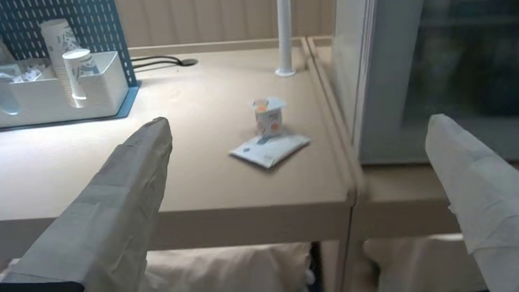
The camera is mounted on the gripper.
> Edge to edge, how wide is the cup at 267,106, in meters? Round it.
0.05
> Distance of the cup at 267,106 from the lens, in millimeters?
663
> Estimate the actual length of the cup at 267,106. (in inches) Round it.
3
